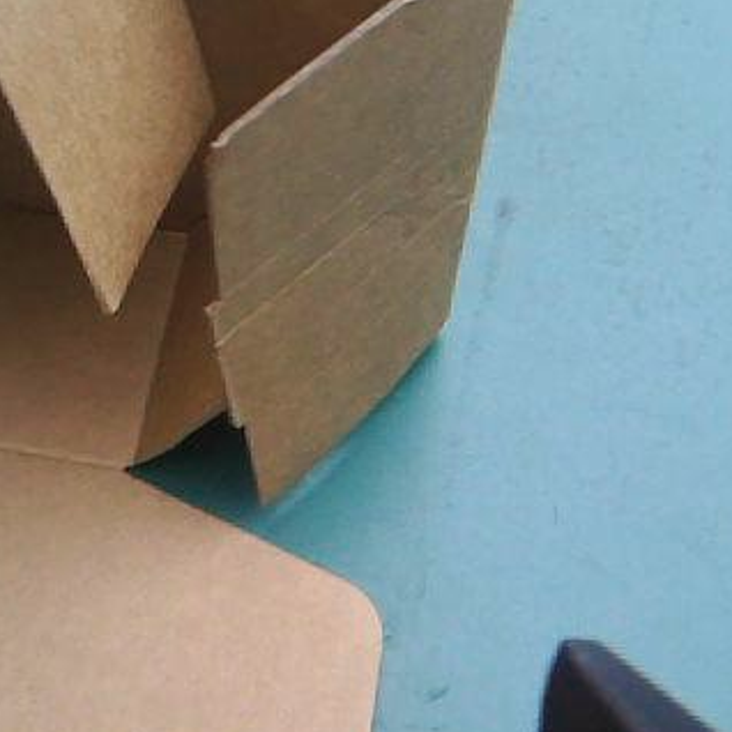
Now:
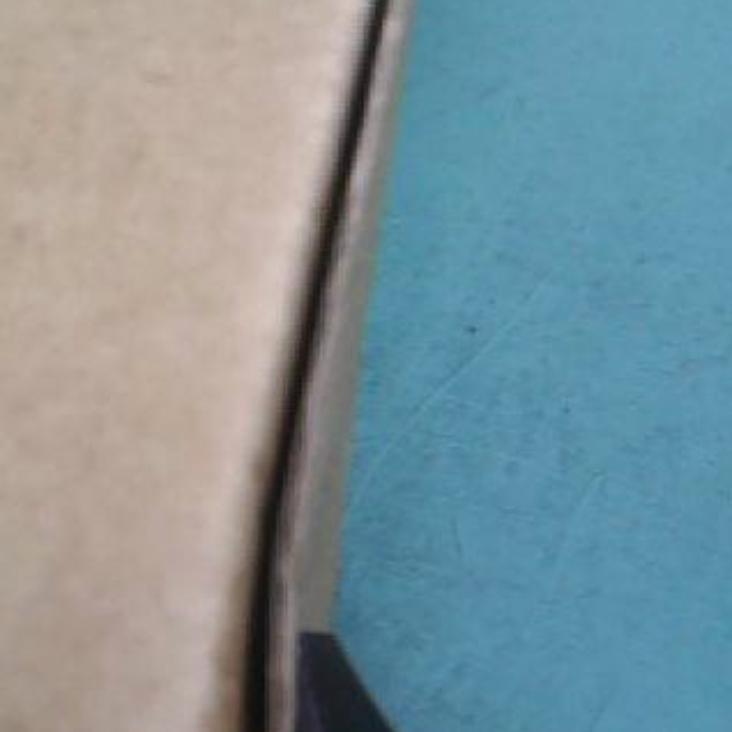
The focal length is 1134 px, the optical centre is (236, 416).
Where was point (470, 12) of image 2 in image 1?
out of view
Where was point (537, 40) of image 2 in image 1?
out of view
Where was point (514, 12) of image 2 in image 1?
out of view
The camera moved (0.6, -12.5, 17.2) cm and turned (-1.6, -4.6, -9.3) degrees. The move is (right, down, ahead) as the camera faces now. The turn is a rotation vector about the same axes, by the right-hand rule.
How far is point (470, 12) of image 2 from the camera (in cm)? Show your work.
Match in image 1: out of view, so can't triangulate
Depth ≈ 32.6 cm
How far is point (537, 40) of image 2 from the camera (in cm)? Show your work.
Match in image 1: out of view, so can't triangulate
Depth ≈ 32.1 cm
